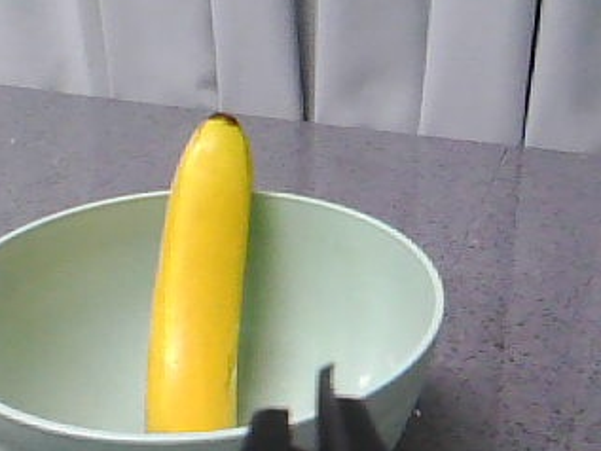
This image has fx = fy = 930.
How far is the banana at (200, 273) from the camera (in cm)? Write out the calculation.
Physical size: about 3.8 cm
Edge pixels: (157, 270), (242, 276)
Size in the image = sqrt((242 - 157)^2 + (276 - 270)^2) = 85 px
Distance from the camera = focal length * physical size / size in the image = 930 * 3.8 / 85 = 41.6 cm
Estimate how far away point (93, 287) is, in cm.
44.5
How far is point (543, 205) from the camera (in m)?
0.69
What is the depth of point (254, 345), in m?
0.46
